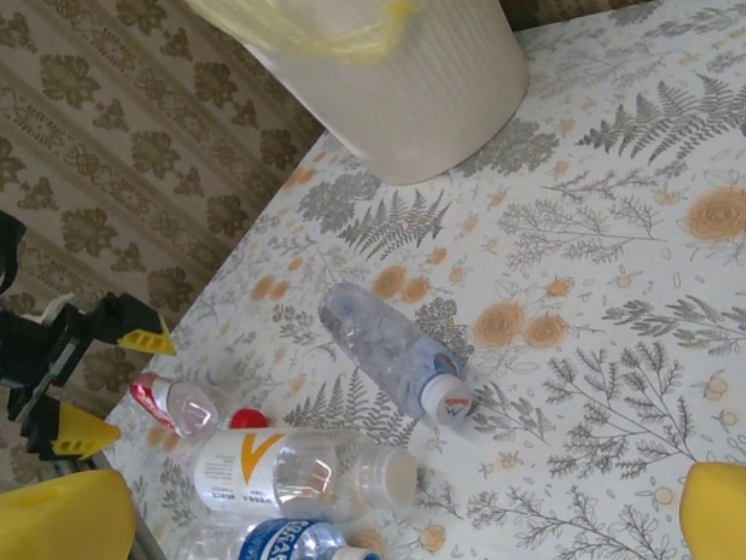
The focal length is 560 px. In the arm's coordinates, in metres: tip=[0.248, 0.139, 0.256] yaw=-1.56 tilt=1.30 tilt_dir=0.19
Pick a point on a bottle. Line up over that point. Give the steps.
Bottle: at (417, 371)
Where the gripper would land: below the image
Error right in the image ≈ -0.116 m
Error up in the image ≈ 0.198 m
Image right, in the arm's axes = (cos(yaw), sin(yaw)) = (cos(-1.56), sin(-1.56)) = (0.011, -1.000)
Image up, in the arm's axes = (-sin(yaw), cos(yaw)) = (1.000, 0.011)
Move = error right × image right + error up × image up = -0.116 × (0.011, -1.000) + 0.198 × (1.000, 0.011) = (0.197, 0.118) m
Goal = tip + move = (0.248, 0.139) + (0.197, 0.118) = (0.445, 0.257) m
Length of the move = √(0.197² + 0.118²) = 0.230 m
Lined up before the move (within 0.02 m)? 0.230 ≥ 0.02, so no
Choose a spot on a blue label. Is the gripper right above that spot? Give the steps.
Blue label: at (265, 553)
Where the gripper would land: below the image
Error right in the image ≈ -0.224 m
Error up in the image ≈ 0.091 m
Image right, in the arm's axes = (cos(yaw), sin(yaw)) = (cos(-1.56), sin(-1.56)) = (0.011, -1.000)
Image up, in the arm's axes = (-sin(yaw), cos(yaw)) = (1.000, 0.011)
Move = error right × image right + error up × image up = -0.224 × (0.011, -1.000) + 0.091 × (1.000, 0.011) = (0.089, 0.225) m
Goal = tip + move = (0.248, 0.139) + (0.089, 0.225) = (0.337, 0.364) m
Length of the move = √(0.089² + 0.225²) = 0.242 m
Lined up (within 0.02 m)? 0.242 ≥ 0.02, so no
